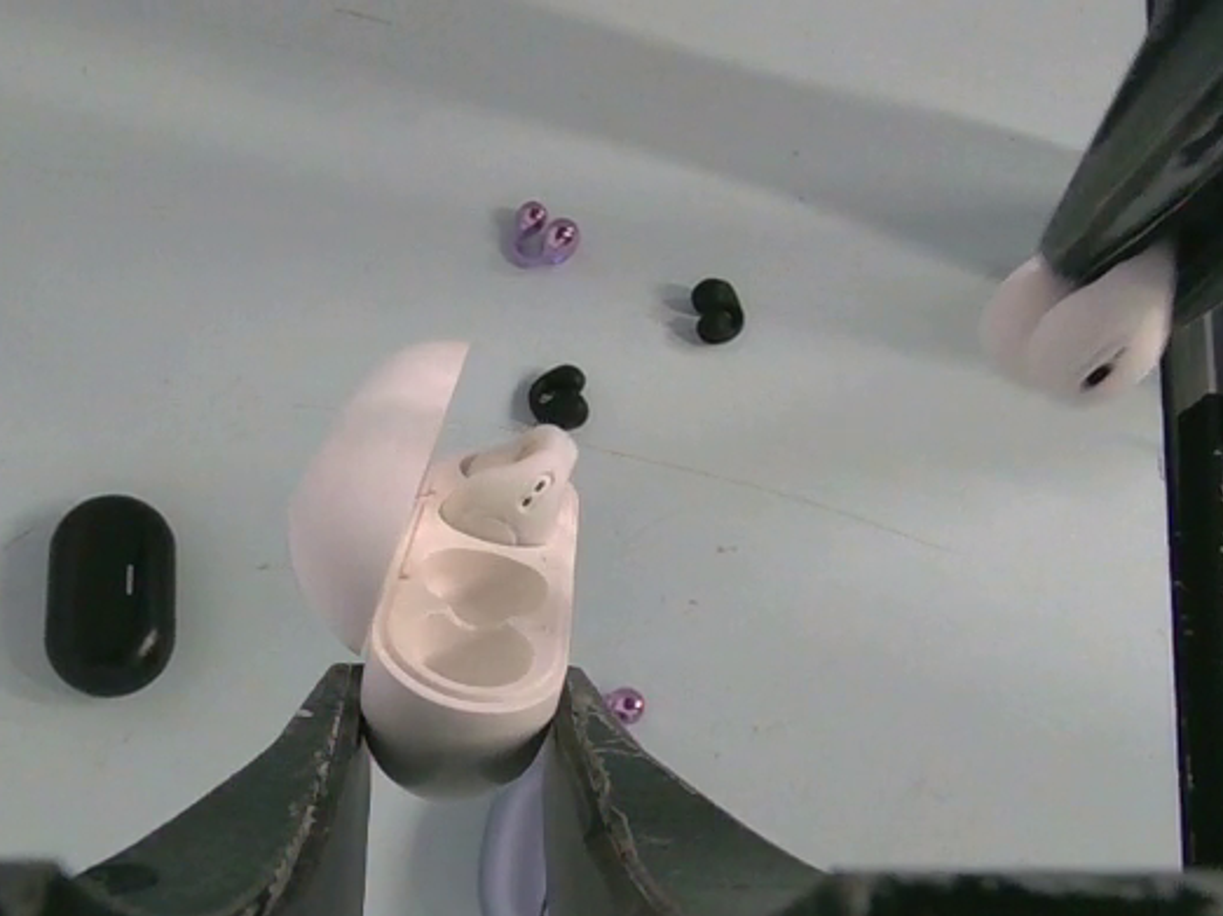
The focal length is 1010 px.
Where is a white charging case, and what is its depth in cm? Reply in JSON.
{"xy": [439, 596], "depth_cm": 12.5}
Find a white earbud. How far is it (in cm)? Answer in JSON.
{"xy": [502, 504], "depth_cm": 13.2}
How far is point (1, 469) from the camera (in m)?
0.349
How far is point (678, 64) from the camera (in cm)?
47.4
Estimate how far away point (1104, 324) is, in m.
0.109
